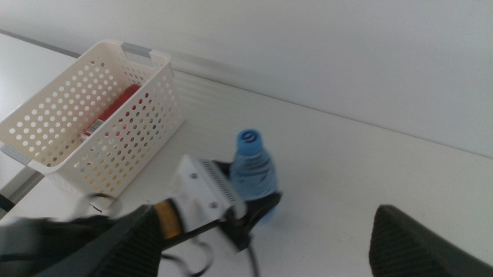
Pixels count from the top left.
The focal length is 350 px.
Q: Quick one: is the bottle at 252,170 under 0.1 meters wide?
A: yes
